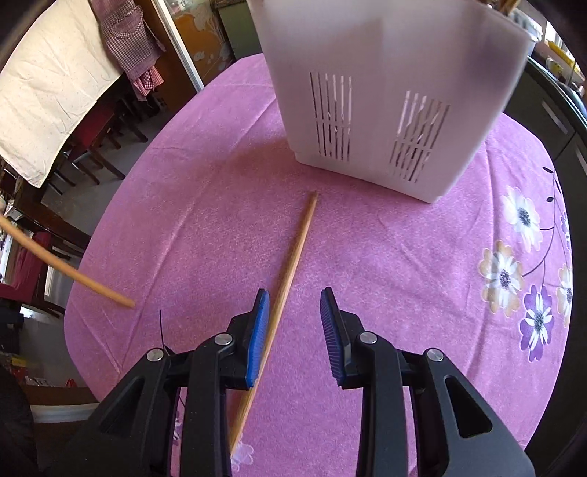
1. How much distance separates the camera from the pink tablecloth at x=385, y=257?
It's 152 mm away.
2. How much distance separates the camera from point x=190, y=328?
It's 154 mm away.
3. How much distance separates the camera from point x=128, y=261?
It's 187 mm away.
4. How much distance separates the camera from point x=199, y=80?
It's 887 mm away.
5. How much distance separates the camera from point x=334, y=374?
It's 73 mm away.
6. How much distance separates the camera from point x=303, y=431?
It's 115 mm away.
